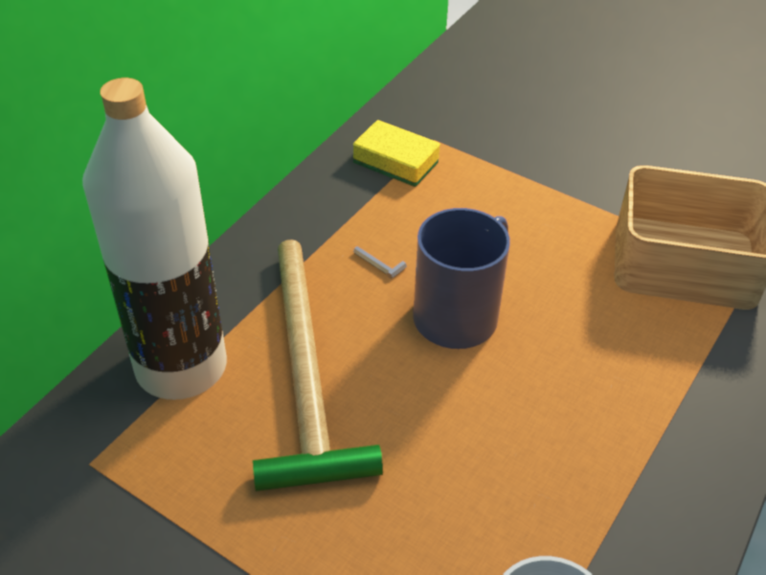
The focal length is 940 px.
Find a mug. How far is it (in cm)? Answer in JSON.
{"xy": [457, 292], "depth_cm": 86.7}
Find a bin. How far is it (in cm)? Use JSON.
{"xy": [696, 222], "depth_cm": 104.7}
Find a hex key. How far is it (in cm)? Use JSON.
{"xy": [379, 264], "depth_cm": 99.4}
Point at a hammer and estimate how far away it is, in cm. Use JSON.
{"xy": [308, 400], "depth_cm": 84.5}
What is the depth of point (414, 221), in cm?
105.3
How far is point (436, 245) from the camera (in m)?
0.929
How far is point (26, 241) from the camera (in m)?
1.056
